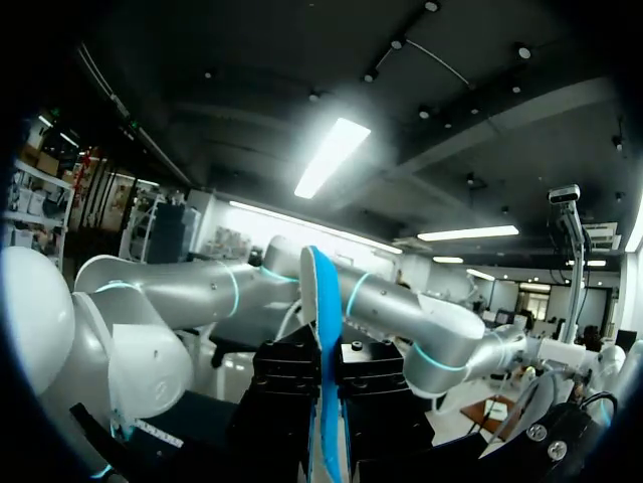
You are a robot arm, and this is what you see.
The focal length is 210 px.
(1) Distance, the surface at (340, 172) to the surface at (240, 164)? (Unit: cm) Number only.
Solution: 214
(2) Distance from the surface at (318, 175) to the surface at (268, 73)? (Unit: cm) Number only.
Solution: 146
(3) Distance from camera: which is greater, the surface at (268, 73) or the surface at (340, 172)?
Solution: surface at (340, 172)
(4) Is the surface at (318, 175) at a shallower depth than the surface at (240, 164)? (yes/no)
Solution: Yes
(5) What's the camera depth reading for the surface at (212, 190)? (Unit: cm) Number only.
Solution: 486
